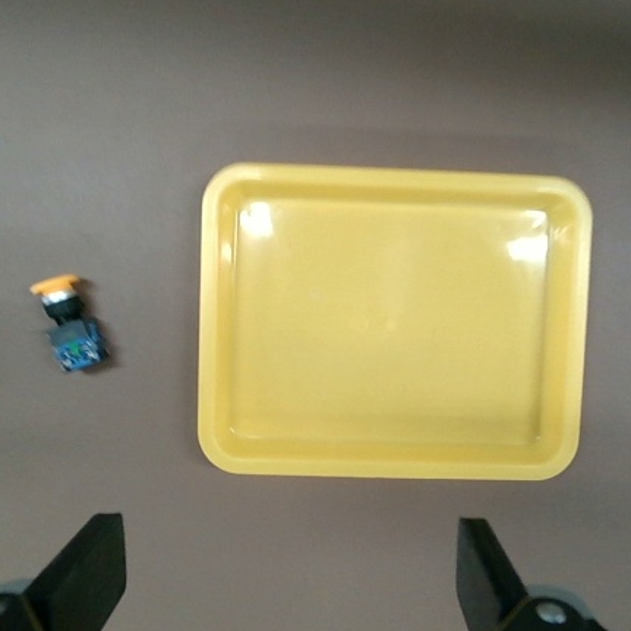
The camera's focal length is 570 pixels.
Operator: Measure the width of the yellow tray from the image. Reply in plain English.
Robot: I'd put it at 335 mm.
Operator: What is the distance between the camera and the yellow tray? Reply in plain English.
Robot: Maybe 515 mm.
